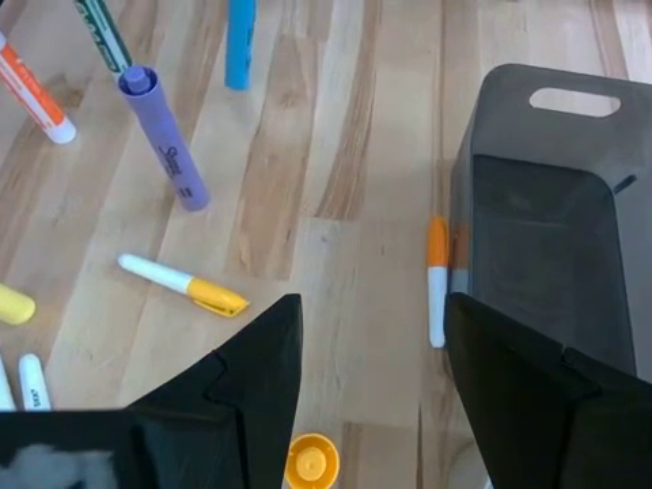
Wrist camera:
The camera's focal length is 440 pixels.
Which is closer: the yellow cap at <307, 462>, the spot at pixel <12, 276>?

the yellow cap at <307, 462>

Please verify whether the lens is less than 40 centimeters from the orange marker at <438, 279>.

yes

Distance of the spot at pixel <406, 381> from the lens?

26.6 centimeters

